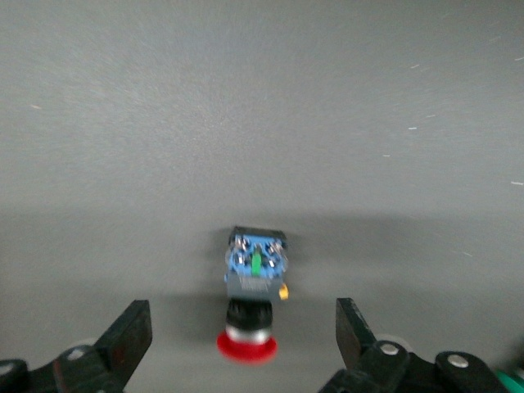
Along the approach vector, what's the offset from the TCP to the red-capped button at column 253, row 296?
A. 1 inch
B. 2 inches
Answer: A.
